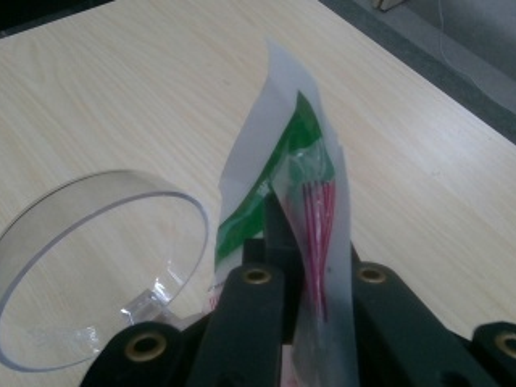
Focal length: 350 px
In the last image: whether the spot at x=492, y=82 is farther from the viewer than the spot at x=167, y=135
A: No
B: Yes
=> B
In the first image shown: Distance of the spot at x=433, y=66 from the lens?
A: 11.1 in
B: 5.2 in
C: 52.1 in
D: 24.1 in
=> C
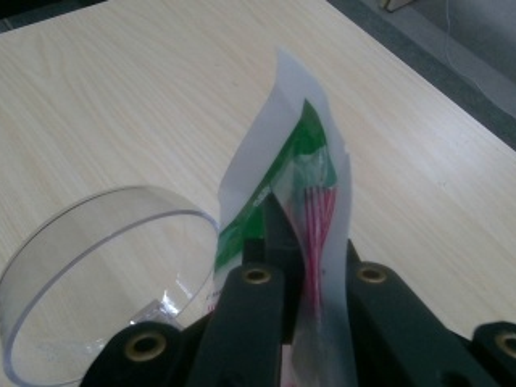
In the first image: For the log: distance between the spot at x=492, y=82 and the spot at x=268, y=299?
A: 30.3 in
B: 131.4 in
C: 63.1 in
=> C
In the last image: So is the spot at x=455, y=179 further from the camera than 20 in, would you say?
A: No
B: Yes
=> A
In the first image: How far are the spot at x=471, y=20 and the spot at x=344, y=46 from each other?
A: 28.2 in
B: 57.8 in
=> B
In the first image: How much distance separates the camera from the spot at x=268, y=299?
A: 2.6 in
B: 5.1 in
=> A
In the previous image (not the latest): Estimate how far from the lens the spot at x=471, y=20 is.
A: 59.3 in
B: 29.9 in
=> A
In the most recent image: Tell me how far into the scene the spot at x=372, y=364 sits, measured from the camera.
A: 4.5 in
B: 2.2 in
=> B
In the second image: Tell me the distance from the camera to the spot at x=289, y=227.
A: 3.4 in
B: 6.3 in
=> A
